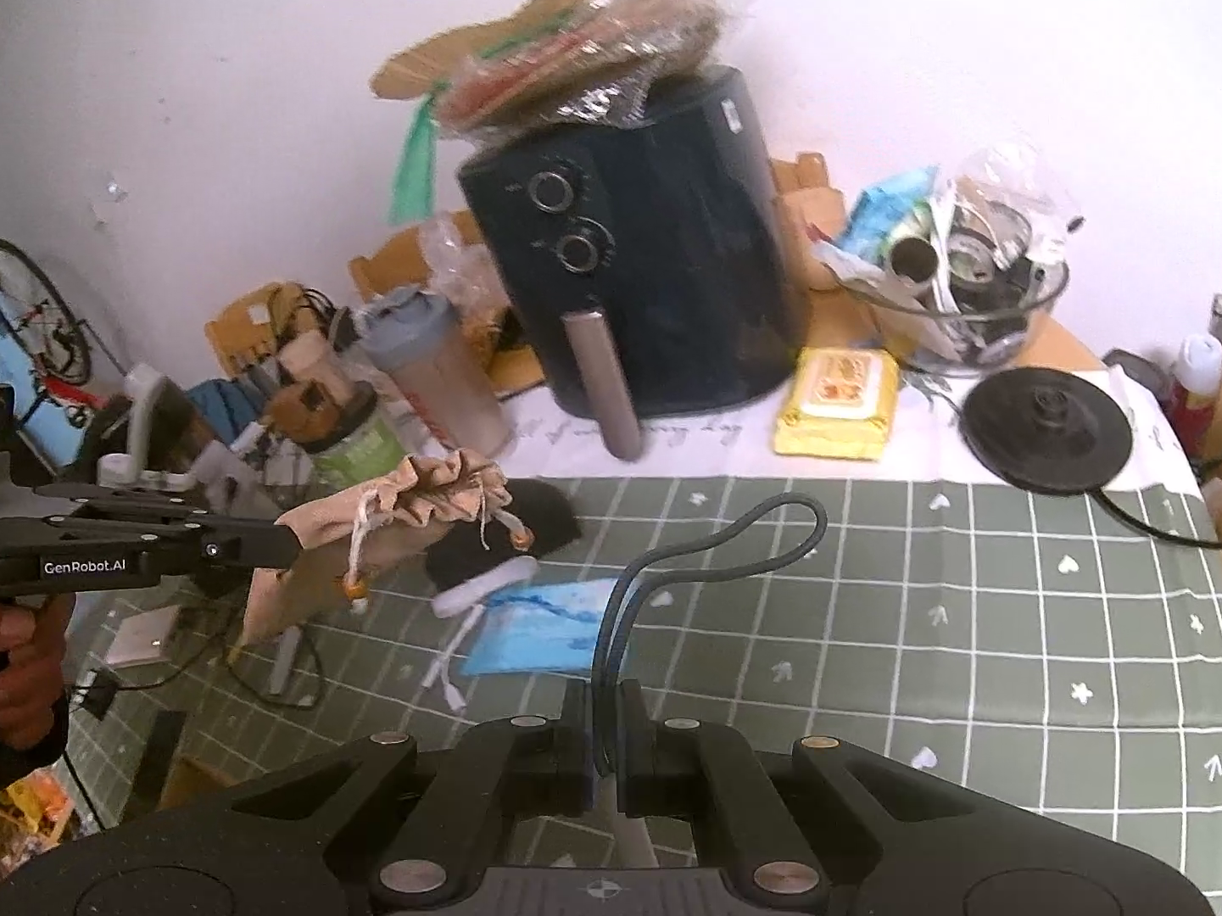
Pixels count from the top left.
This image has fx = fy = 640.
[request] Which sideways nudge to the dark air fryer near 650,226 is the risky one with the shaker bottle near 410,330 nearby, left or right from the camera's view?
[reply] left
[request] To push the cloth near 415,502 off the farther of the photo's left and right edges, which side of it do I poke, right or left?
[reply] left
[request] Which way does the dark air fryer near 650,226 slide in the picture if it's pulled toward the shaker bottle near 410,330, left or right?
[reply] left
